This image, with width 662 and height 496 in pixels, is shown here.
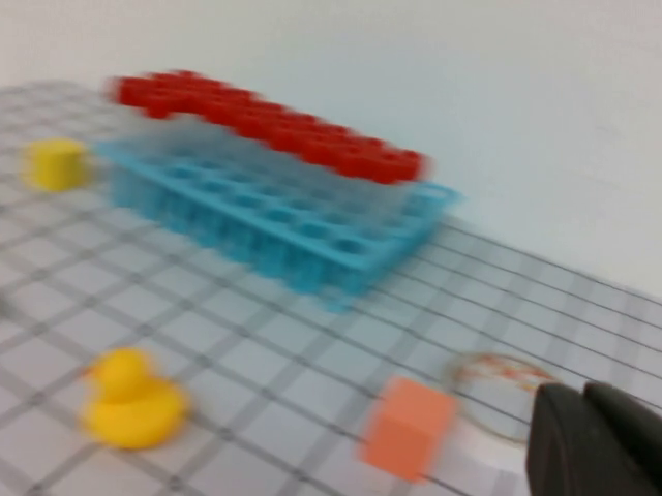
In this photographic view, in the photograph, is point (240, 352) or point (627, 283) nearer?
point (240, 352)

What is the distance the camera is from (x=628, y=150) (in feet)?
1.659

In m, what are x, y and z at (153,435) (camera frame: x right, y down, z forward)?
(-0.081, 0.086, 0.300)

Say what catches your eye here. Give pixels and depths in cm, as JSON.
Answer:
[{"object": "test tubes", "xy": [269, 118], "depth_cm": 44.2}, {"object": "rack", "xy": [280, 222], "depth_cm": 43.9}]

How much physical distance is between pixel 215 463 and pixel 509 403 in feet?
0.602

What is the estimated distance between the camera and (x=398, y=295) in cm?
46.2

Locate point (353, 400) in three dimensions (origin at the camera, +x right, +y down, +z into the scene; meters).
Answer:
(0.017, 0.083, 0.357)

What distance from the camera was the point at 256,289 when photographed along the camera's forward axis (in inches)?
17.15

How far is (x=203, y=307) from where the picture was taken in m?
0.413

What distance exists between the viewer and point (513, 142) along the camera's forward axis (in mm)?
540

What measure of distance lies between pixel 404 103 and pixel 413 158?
0.461ft

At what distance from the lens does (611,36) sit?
47.9 cm

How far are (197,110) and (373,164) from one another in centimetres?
14.2

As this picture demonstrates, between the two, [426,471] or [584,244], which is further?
[584,244]

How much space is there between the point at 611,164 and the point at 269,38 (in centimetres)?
33.1

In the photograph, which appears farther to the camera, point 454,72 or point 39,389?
point 454,72

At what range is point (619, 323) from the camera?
19.20 inches

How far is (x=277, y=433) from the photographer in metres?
0.326
